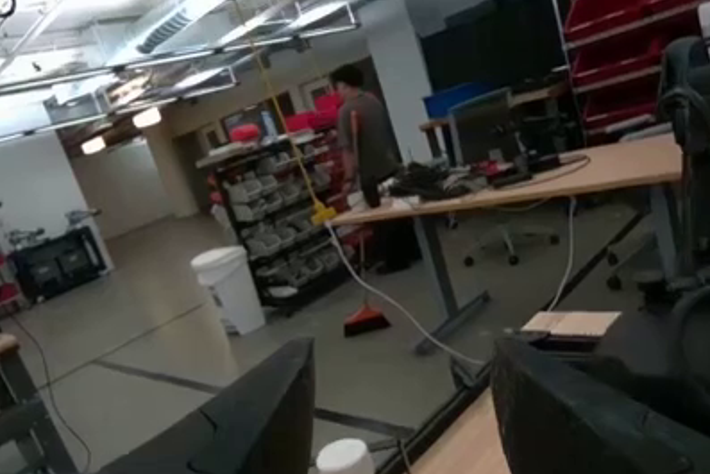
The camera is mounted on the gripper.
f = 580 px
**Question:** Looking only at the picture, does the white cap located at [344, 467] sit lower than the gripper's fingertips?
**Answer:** Yes.

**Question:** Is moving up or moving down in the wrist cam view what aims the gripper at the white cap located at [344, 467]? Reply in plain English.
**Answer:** To be aimed dead at the white cap located at [344, 467], I should move in my camera view down.

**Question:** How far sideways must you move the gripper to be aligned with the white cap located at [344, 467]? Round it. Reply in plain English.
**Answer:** The lateral move that lines the hand up with the white cap located at [344, 467] is 2 centimetres left.

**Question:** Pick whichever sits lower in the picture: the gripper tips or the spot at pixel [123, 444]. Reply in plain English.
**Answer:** In the picture, the spot at pixel [123, 444] appears lower than the gripper tips.

